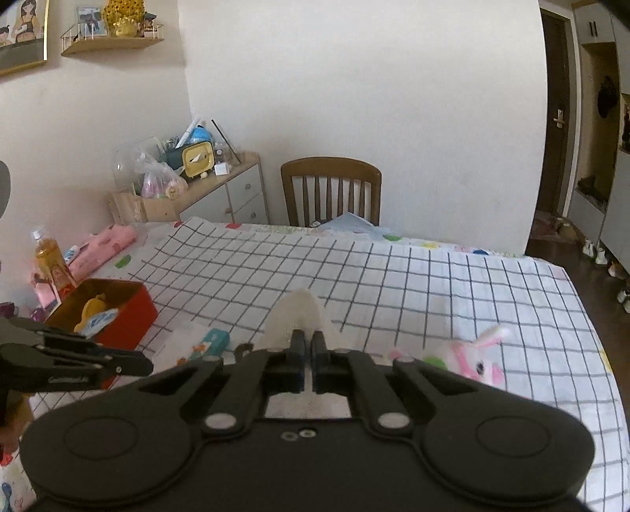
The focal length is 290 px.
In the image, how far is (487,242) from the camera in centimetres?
116.8

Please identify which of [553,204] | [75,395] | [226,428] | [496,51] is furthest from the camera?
[553,204]

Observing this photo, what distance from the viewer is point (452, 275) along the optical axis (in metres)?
0.47

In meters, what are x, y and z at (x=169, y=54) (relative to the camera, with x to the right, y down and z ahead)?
(-0.646, -0.992, 0.970)

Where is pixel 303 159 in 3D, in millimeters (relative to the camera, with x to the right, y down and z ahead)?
(-24, -452, 1158)

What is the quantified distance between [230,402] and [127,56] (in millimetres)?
1326

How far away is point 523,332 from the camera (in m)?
0.34

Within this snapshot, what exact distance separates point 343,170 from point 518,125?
0.78m

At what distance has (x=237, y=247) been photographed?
620mm

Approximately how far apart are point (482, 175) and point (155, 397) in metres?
1.30

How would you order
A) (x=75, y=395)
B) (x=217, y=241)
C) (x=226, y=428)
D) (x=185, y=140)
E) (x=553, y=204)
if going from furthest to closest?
1. (x=553, y=204)
2. (x=185, y=140)
3. (x=217, y=241)
4. (x=75, y=395)
5. (x=226, y=428)

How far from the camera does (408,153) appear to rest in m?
1.08

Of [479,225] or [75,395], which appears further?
[479,225]

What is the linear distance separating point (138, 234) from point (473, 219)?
1.29 m

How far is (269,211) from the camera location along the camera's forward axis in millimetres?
1429

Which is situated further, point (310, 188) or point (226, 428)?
point (310, 188)

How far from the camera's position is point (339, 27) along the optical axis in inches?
33.77

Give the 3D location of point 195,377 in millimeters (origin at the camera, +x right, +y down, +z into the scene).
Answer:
(-32, 31, 75)

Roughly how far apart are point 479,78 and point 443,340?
1.06 meters

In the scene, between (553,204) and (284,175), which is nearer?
(284,175)

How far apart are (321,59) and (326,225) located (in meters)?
0.69

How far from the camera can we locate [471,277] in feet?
1.50

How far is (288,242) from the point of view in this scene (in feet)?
2.02
